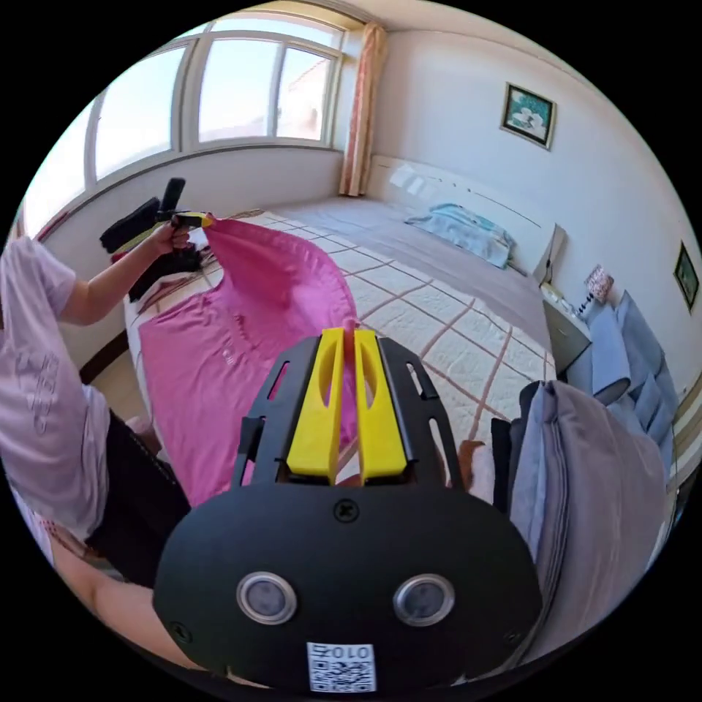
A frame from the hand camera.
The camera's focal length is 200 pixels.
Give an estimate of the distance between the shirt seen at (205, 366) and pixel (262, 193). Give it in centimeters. ~147.1 centimeters.
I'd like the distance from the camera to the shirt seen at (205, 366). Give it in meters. ~0.345 meters.
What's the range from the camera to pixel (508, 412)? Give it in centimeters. ~36.8 centimeters.
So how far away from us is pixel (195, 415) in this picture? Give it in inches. ~11.2 inches.
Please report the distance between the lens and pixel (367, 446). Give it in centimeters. ~6.5 centimeters.
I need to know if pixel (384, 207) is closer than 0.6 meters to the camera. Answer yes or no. No.
